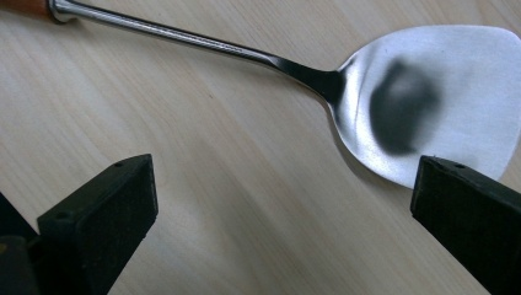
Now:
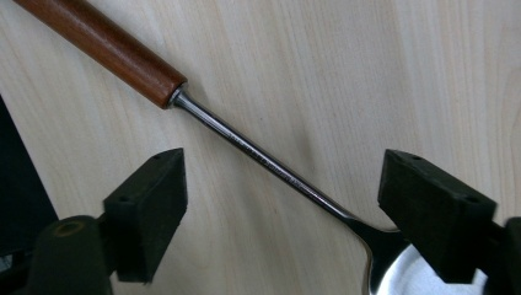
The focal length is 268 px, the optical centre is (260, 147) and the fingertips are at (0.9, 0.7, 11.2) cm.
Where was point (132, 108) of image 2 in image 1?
[34, 49]
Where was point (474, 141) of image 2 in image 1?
out of view
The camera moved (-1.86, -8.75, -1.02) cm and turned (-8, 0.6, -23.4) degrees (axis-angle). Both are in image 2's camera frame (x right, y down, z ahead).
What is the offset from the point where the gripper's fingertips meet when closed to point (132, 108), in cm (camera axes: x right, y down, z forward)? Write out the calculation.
Same point in image 1: (34, 49)
Lens distortion: small
Without the rotation = (34, 49) rotated by (8, -0.6, 23.4) degrees = (80, -90)
Disparity in y = -90 - 108 = -198 px
Pixels from centre = -90 - 147 = -237 px
Depth = (focal length * move down - pixels from centre * move ahead) / disparity = (268 * (-8.75) - (-237) * (-1.02)) / (-198) = (-2345 - 241.74) / (-198) = -2586.74 / (-198) = 13.1 cm
Right of the camera = (x - centre x) * depth / focal length = (132 - 260) * 13.1 / 268 = -6.3 cm
Down from the camera = (y - centre y) * depth / focal length = (108 - 147) * 13.1 / 268 = -1.9 cm
Offset = (right, down, depth) - fingertips = (-6.3, -1.9, 13.1) - (0.9, 0.7, 11.2) = (-7.2, -2.6, 1.9) cm
Between the fingers? no
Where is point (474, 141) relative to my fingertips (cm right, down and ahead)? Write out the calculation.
Same point in image 1: out of view, so can't triangulate
Depth by eye: about 14.3 cm
Right of the camera: about 11.6 cm
Down from the camera: about -0.3 cm
Offset = (right, down, depth) - fingertips = (11.6, -0.3, 14.3) - (0.9, 0.7, 11.2) = (10.7, -1.0, 3.1) cm
Between the fingers? no
